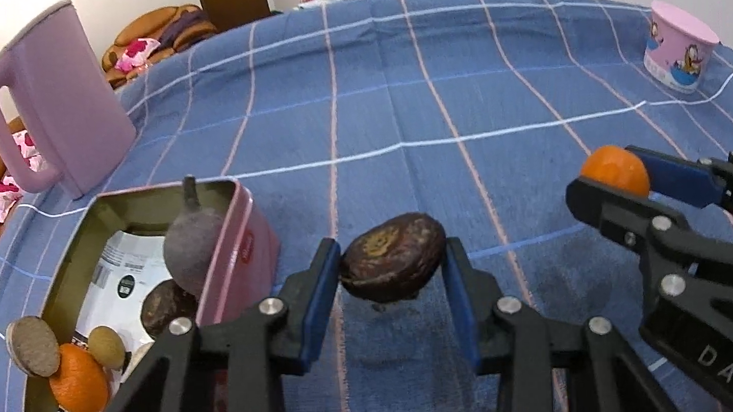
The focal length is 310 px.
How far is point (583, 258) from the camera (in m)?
0.14
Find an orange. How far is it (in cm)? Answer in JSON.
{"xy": [615, 167], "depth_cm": 10.2}
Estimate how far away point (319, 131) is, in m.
0.24
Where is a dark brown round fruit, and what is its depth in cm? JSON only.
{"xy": [392, 261], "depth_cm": 10.0}
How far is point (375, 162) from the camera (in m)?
0.21
